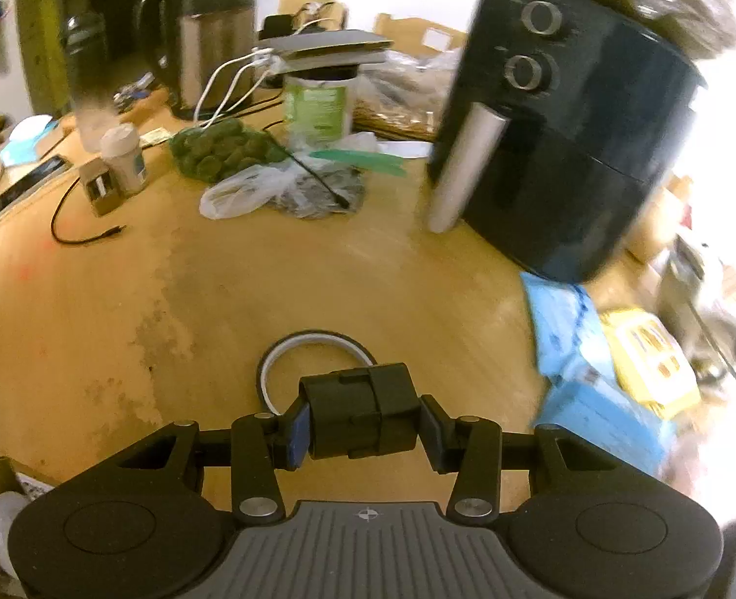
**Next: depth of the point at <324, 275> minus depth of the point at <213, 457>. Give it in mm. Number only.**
238

